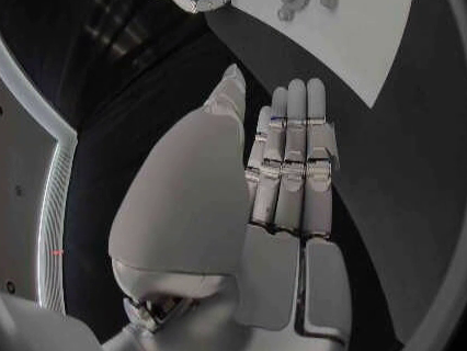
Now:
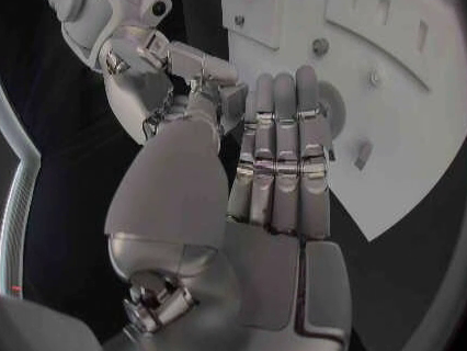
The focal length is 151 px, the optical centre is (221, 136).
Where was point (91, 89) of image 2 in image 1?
[116, 61]
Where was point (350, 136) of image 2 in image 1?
out of view
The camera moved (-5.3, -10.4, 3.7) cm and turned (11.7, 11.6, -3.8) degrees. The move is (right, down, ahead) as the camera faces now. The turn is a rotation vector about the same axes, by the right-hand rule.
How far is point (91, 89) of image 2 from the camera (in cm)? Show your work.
In image 1: (116, 61)
Lens distortion: too large to triangulate
Estimated depth ≈ 122.2 cm
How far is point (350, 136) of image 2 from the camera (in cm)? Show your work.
In image 1: out of view, so can't triangulate
Estimated depth ≈ 13.7 cm
